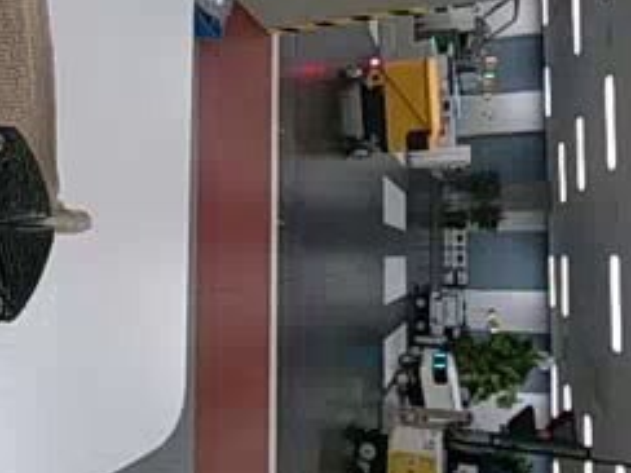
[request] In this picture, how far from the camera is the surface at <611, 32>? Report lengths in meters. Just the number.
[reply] 8.021
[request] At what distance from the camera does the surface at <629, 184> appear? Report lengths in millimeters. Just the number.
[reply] 7201
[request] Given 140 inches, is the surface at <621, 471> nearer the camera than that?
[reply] no
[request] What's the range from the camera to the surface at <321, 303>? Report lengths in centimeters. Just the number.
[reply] 408.0
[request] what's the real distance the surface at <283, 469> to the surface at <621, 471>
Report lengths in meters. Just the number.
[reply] 5.983
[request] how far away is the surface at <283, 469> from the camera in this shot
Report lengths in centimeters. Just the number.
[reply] 325.0
